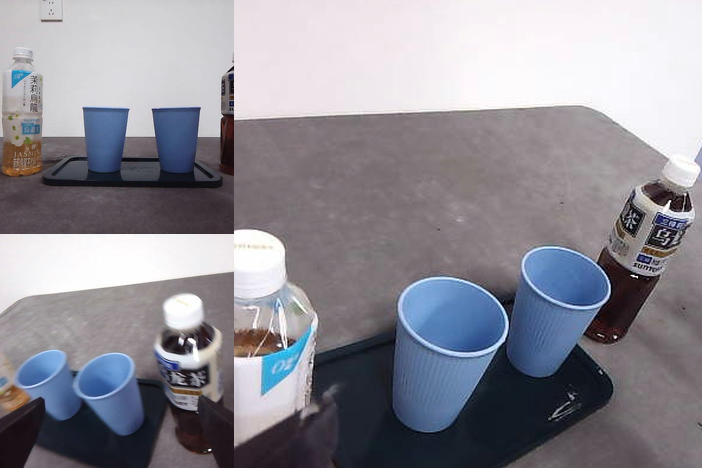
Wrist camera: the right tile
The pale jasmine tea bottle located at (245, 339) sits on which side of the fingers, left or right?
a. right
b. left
b. left

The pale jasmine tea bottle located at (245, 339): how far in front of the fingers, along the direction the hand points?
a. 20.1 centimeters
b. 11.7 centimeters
b. 11.7 centimeters

